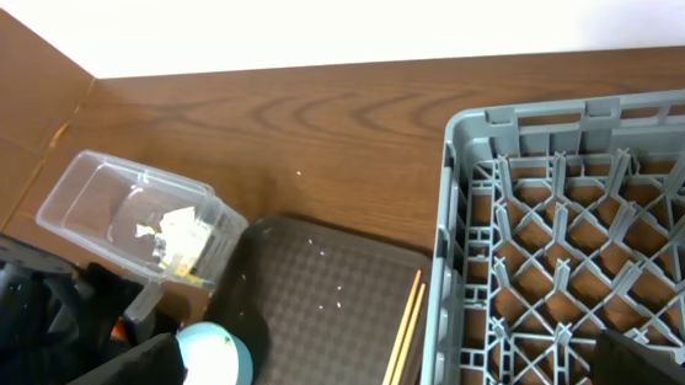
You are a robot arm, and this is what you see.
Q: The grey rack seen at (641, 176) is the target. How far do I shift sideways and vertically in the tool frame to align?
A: 26.0 centimeters to the right; 6.0 centimeters down
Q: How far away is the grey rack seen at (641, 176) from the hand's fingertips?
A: 42.1 centimeters
